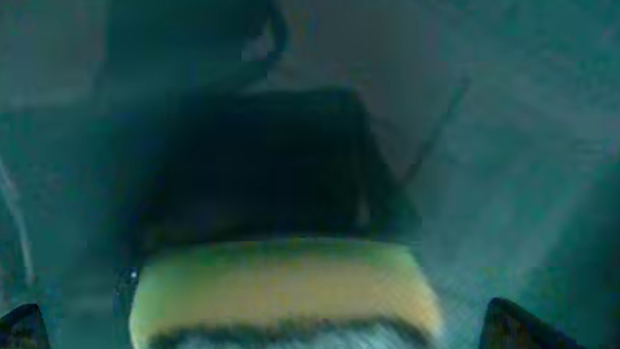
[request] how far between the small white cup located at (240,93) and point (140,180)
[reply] Can't see any small white cup.
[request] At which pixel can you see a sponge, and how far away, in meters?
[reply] (284,322), 0.085 m
